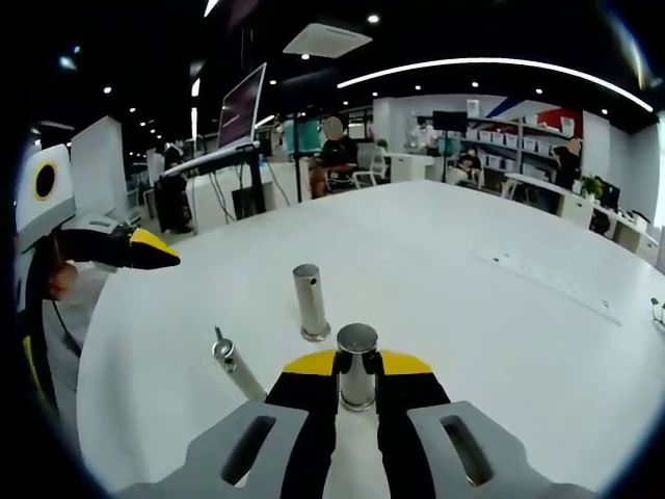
Q1. Report the point-to-point distance between the point at <343, 425> and the point at <311, 414>. Use mm. Digits only.
A1. 80

Q2. Report the point-to-point distance between the point at <367, 435> and the point at <411, 71>. Use mm. Digits only.
A2. 5917

Q3. Report the point-to-point distance between the point at <211, 276> and the point at <478, 221>. Use mm. Digits only.
A3. 524

Q4. What distance separates the point at <411, 71> from the camera? Use mm. Digits only.
A4. 3706

Q5. Depth of the point at <211, 276> from the viewer? Use mm. Digits only.
A5. 268

Q6. Is the point at <343, 425> nearer to the camera than the point at <273, 351>, or the other way round?
A6. point at <343, 425>

Q7. Identify whichever of the point at <478, 221> and the point at <311, 414> lies farther from the camera.
A7. point at <478, 221>

Q8. i need the depth for the point at <367, 435>
Use mm. Digits only.
A8. 102

